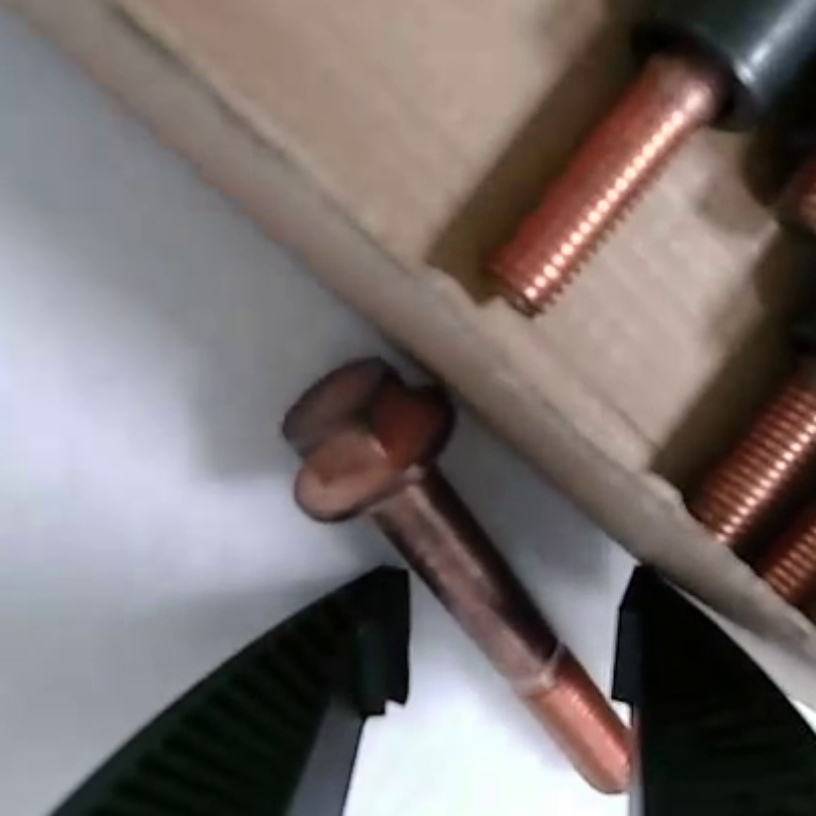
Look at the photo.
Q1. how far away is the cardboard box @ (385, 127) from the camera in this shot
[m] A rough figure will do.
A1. 0.11 m

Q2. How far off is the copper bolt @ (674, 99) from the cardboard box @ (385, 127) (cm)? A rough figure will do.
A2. 4 cm

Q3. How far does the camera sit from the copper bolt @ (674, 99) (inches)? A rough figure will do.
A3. 4 in

